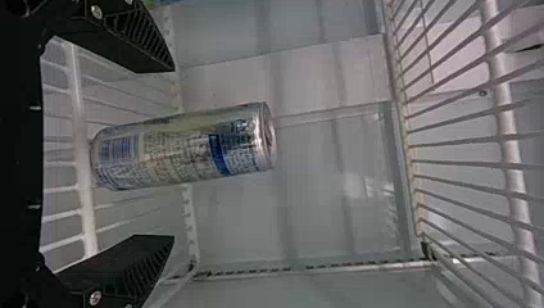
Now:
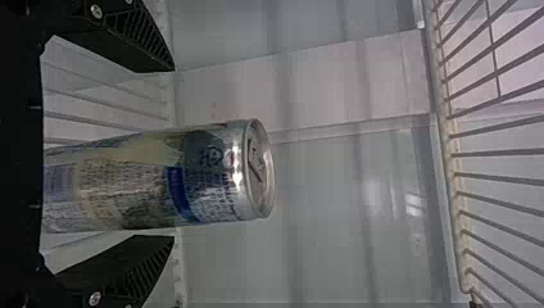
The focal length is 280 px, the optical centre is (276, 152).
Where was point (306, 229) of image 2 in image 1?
[295, 196]
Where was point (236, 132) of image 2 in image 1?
[255, 110]
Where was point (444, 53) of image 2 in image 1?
[400, 53]
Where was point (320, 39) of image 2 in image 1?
[303, 41]
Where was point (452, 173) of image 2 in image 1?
[407, 146]
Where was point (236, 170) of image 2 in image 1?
[256, 135]
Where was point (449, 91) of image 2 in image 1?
[404, 83]
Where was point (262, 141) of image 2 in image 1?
[269, 118]
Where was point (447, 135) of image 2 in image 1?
[403, 117]
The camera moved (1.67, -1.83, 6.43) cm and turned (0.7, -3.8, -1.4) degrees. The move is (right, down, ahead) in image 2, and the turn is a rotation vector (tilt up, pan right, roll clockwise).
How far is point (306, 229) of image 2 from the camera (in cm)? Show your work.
Same point in image 1: (295, 196)
Lens distortion: small
Without the rotation = (295, 196) rotated by (-0.7, 3.8, 1.4) degrees = (313, 201)
Shift in y = 201 - 229 = -28 px
Pixels from centre = 201 - 152 = 49 px
Depth = (focal length * move down - pixels from centre * move ahead) / shift = (280 * (-1.83) - 49 * 6.43) / (-28) = (-512.4 - 315.07) / (-28) = -827.47 / (-28) = 29.6 cm
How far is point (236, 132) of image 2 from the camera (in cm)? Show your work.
Same point in image 1: (255, 110)
Lens distortion: small
Without the rotation = (255, 110) rotated by (-0.7, 3.8, 1.4) degrees = (275, 113)
Shift in x = 275 - 236 = 39 px
Pixels from centre = 275 - 276 = -1 px
Depth = (focal length * move right - pixels from centre * move ahead) / shift = (280 * 1.67 - (-1) * 6.43) / 39 = (467.6 - (-6.43)) / 39 = 474.03 / 39 = 12.2 cm
